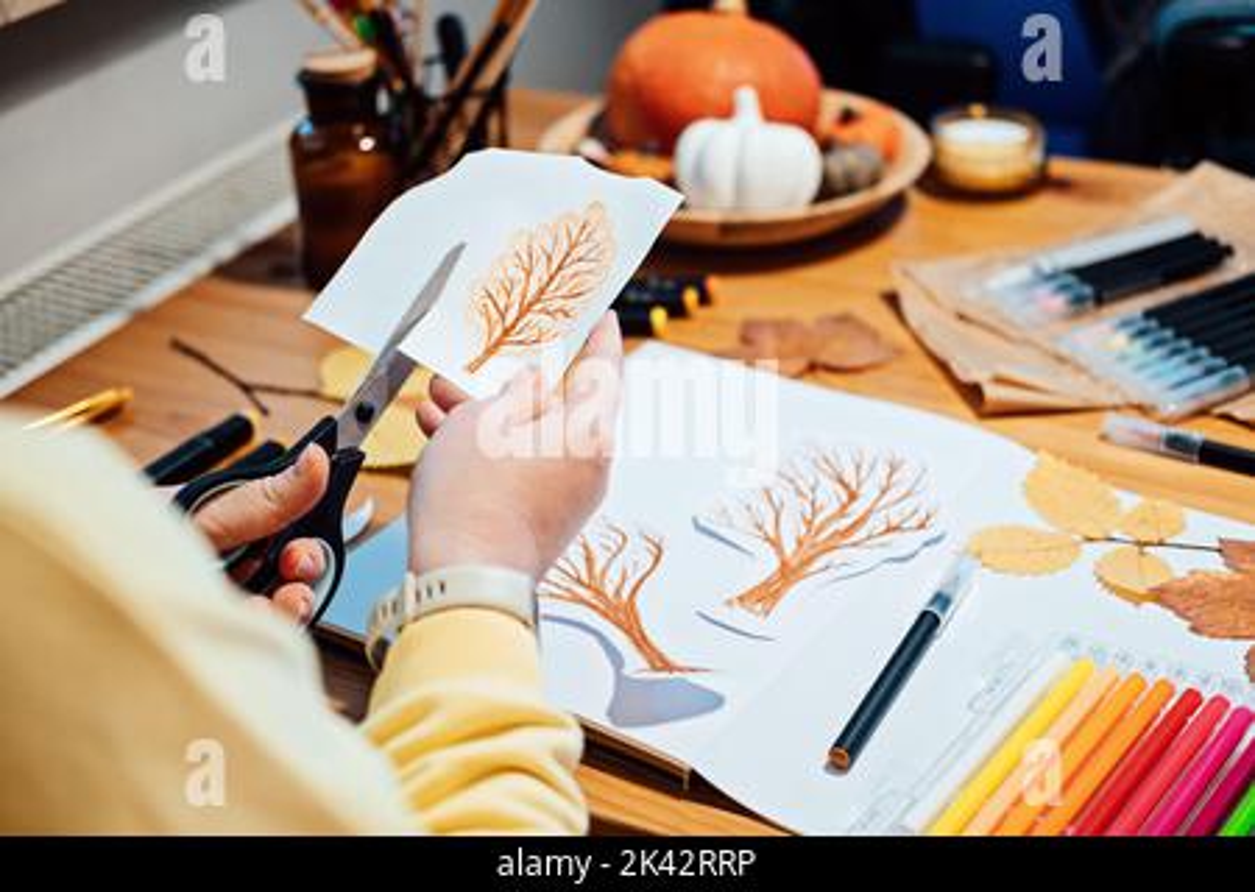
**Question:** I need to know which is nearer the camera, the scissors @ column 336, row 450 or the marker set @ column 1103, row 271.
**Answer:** The scissors.

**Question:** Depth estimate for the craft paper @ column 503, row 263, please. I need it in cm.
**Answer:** 103.5 cm.

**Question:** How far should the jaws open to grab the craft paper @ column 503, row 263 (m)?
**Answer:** 0.111 m.

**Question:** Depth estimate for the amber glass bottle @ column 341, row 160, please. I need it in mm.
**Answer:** 1255 mm.

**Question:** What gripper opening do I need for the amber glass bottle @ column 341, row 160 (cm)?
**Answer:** 6.3 cm.

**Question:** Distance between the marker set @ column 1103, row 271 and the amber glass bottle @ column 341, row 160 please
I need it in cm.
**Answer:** 43.9 cm.

